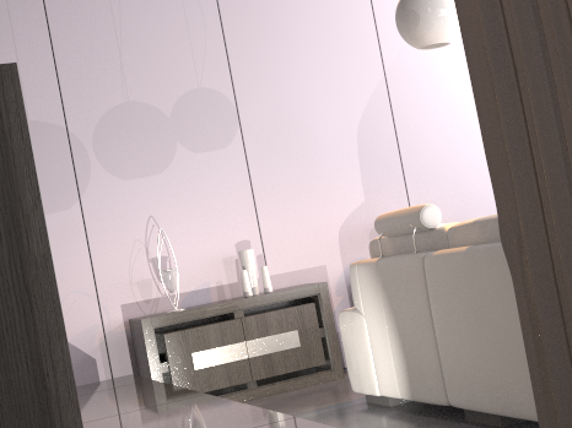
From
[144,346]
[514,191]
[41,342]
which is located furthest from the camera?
[144,346]

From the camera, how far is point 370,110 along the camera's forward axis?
6.80 meters

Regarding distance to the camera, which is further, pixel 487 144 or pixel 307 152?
pixel 307 152

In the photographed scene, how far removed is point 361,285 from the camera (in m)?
4.78

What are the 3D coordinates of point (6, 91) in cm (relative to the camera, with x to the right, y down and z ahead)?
(-70, -31, 281)

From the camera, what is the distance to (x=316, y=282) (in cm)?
659

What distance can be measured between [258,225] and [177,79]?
3.22 feet

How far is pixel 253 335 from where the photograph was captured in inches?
236

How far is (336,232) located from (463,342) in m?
2.76

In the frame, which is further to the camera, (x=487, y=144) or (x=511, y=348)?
(x=511, y=348)

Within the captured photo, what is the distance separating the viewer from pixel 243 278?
20.2ft

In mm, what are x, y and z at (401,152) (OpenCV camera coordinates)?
(735, -388, 6841)

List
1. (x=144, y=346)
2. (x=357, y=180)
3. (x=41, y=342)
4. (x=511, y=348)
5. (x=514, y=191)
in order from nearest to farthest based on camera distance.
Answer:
(x=514, y=191) → (x=41, y=342) → (x=511, y=348) → (x=144, y=346) → (x=357, y=180)

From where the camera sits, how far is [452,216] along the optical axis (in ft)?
22.7

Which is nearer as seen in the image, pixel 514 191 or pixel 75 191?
pixel 514 191

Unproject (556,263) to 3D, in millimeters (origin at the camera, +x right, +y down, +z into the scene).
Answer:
(505, 92, 1999)

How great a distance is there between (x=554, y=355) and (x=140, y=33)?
4.73m

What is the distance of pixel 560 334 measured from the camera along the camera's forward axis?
6.68ft

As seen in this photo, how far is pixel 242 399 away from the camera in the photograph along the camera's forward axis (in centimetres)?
595

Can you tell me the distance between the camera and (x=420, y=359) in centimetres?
431

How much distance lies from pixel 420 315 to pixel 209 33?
2873 millimetres

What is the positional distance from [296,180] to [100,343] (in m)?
1.50

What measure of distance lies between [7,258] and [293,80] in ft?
13.3
